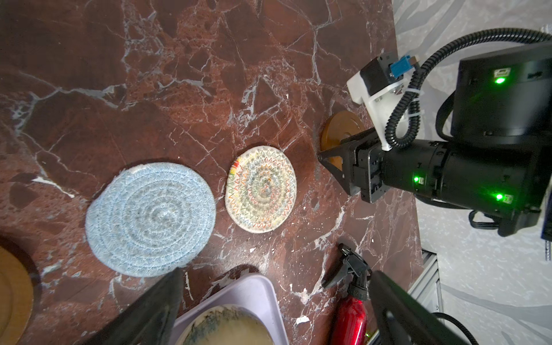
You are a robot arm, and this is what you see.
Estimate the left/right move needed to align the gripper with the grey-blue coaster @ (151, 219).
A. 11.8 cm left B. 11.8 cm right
A. 11.8 cm left

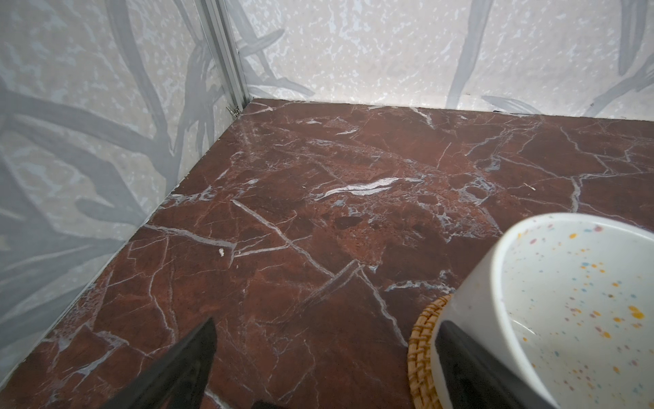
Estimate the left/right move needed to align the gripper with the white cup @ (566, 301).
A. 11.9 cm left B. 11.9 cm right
B. 11.9 cm right

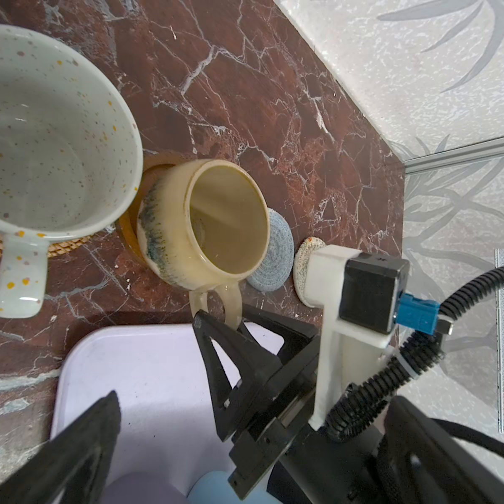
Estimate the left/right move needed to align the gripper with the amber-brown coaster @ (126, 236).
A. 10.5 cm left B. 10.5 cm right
A. 10.5 cm left

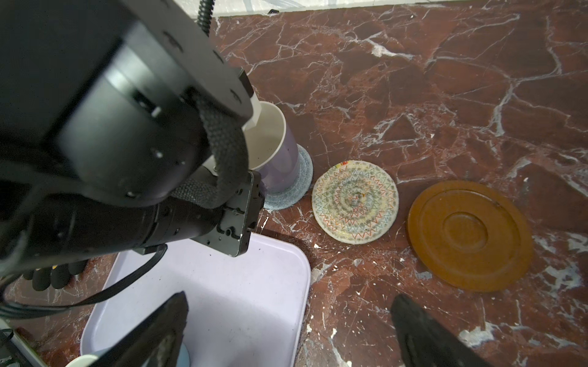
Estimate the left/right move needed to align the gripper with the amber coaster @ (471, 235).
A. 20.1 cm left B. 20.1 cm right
B. 20.1 cm right

